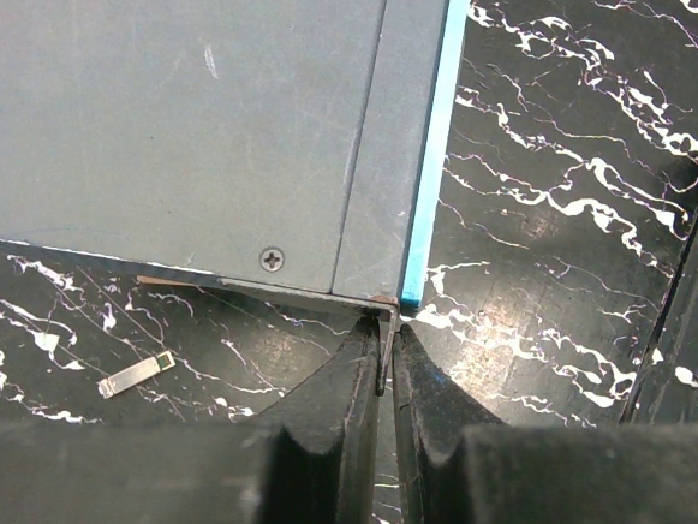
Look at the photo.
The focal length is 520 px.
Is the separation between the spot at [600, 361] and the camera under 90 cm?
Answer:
yes
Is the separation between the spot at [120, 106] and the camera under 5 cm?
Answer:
no
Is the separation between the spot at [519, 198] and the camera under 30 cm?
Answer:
no
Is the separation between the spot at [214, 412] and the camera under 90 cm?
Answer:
yes
